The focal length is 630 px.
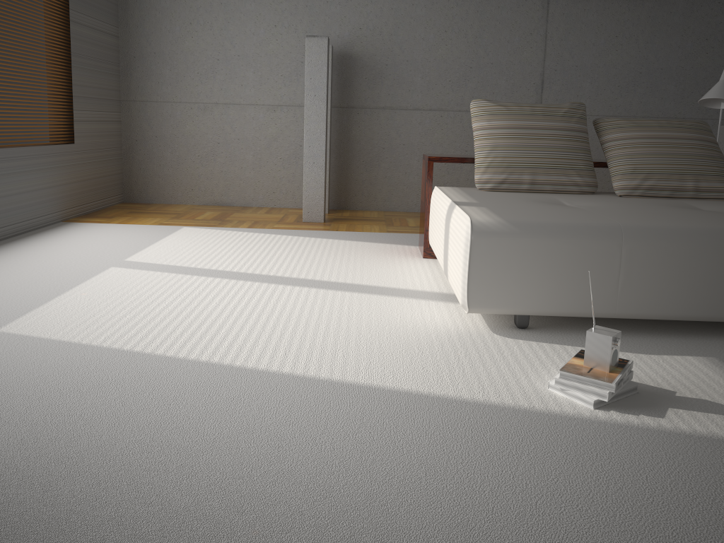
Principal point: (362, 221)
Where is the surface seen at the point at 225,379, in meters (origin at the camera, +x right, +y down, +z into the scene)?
(-0.49, 0.57, 2.24)

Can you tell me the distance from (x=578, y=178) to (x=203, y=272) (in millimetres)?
2416

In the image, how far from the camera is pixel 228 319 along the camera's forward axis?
2916 millimetres

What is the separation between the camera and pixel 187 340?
2618 millimetres

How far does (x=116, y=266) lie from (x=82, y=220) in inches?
75.9

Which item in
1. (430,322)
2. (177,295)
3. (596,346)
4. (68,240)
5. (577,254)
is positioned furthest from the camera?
(68,240)

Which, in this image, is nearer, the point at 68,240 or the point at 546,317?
the point at 546,317

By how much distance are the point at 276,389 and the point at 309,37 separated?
13.4ft

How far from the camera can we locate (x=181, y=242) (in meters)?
4.68

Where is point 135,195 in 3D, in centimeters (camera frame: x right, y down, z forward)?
(-246, -28, 678)

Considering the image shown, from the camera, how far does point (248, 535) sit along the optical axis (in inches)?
55.0

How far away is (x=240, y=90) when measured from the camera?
6.59m

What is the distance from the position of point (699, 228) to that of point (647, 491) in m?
1.54

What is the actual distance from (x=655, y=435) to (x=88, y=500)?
5.32 ft

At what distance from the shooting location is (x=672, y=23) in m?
6.44

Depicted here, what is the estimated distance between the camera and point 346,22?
21.2 feet

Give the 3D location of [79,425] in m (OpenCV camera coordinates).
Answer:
(-0.85, 0.61, 1.87)

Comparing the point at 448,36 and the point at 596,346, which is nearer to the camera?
the point at 596,346

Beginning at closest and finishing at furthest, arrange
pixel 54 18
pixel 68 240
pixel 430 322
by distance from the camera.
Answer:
pixel 430 322 < pixel 68 240 < pixel 54 18

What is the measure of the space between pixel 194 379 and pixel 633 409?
59.7 inches

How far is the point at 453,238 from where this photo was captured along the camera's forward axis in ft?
10.1

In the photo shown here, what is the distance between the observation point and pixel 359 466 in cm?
170

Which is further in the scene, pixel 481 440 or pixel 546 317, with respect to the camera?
pixel 546 317
